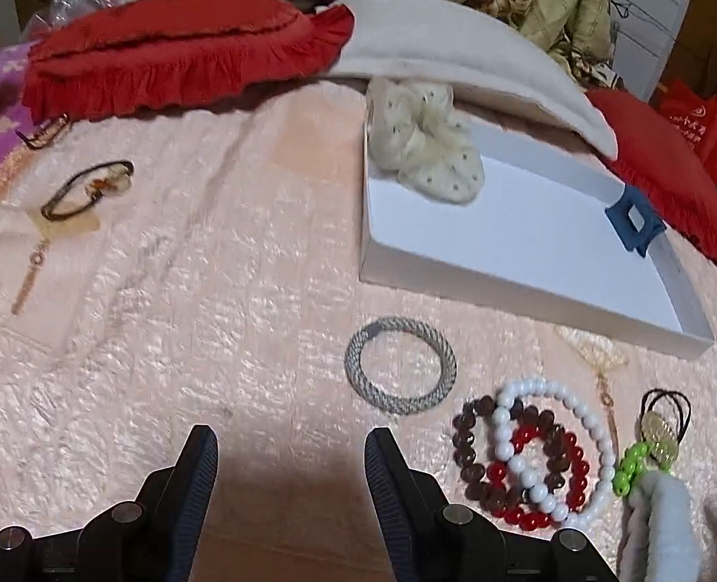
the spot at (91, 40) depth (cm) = 29
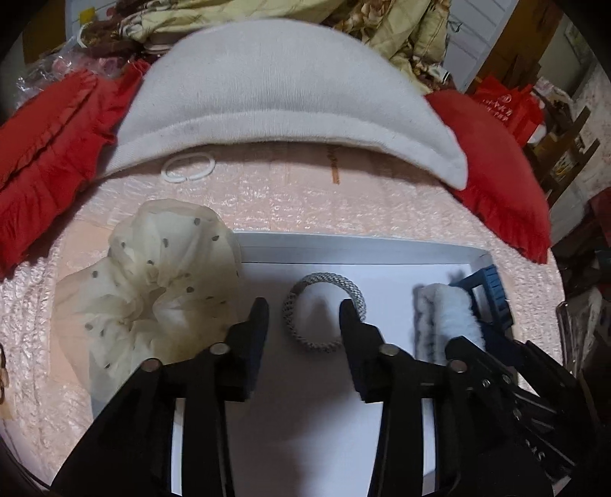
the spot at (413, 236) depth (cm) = 21
